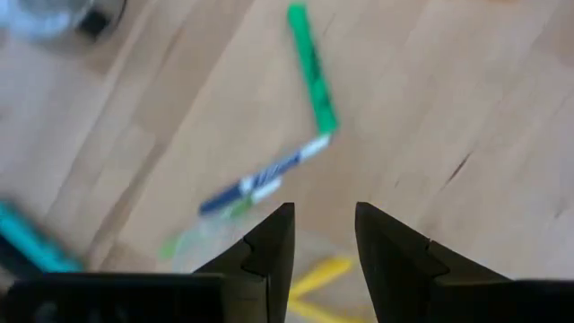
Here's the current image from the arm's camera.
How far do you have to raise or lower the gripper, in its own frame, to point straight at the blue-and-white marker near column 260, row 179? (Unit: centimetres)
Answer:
5.4 centimetres down
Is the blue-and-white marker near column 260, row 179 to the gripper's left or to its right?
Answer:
left
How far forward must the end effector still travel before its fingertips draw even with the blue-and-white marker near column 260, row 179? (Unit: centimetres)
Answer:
16.3 centimetres
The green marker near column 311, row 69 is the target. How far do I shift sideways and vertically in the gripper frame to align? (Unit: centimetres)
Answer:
1.0 centimetres right; 4.7 centimetres up
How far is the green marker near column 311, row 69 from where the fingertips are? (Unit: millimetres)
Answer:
191 millimetres
